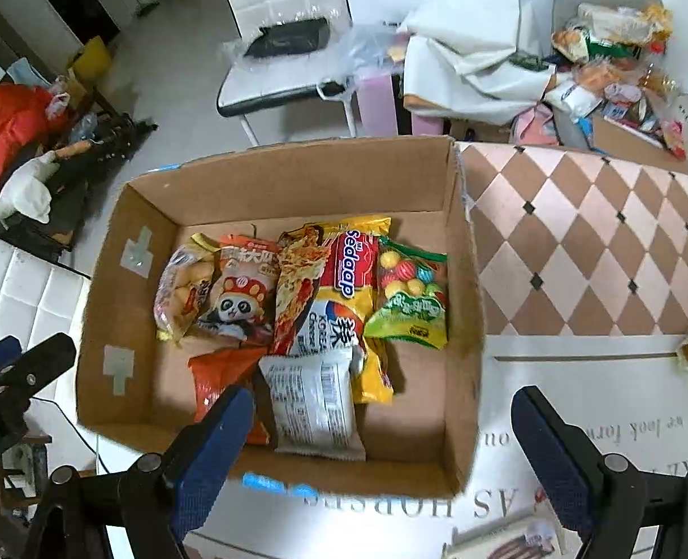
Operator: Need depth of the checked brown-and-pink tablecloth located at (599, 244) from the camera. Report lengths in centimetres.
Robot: 29.4 centimetres.
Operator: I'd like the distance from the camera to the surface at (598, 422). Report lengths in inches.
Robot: 9.5 inches.
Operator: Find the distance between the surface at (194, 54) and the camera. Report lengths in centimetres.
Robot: 185.4 centimetres.
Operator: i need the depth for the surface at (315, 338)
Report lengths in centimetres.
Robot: 28.1 centimetres.
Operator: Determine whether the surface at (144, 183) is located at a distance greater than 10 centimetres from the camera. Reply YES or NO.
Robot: YES.
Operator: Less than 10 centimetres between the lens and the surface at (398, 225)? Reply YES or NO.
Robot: NO.
